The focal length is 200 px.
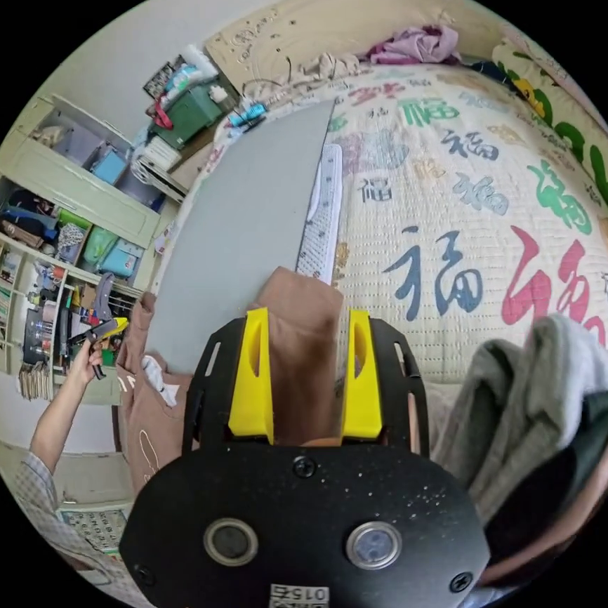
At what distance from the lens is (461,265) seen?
226 millimetres

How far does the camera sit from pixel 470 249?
0.225m

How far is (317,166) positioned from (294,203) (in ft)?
0.416

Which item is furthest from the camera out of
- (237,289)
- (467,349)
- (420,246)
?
(237,289)

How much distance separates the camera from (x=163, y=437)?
0.391 metres

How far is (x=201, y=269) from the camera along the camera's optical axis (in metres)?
0.494

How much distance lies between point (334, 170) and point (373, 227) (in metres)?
0.196

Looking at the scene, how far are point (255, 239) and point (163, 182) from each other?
181.9cm

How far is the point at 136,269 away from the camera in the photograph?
6.146 ft

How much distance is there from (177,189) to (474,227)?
2.170 meters

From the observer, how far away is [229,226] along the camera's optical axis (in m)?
0.494

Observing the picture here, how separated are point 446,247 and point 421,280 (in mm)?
69

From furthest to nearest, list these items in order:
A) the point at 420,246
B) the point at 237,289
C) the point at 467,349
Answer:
1. the point at 237,289
2. the point at 420,246
3. the point at 467,349

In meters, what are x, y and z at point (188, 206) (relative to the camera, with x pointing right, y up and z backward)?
(-0.501, 0.430, -0.733)

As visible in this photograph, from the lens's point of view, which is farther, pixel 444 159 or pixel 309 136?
pixel 309 136

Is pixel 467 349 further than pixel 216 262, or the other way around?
pixel 216 262

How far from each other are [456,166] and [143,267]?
9.104 ft

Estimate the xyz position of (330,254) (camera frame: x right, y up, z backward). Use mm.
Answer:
(44, 82, -325)

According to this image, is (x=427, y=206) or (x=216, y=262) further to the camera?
(x=216, y=262)

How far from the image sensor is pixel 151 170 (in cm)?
120.1

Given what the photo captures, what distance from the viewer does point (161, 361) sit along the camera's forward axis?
0.442 metres

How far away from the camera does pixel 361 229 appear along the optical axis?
0.316m

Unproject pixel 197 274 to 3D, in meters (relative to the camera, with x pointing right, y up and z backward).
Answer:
(-0.289, 0.082, -0.498)
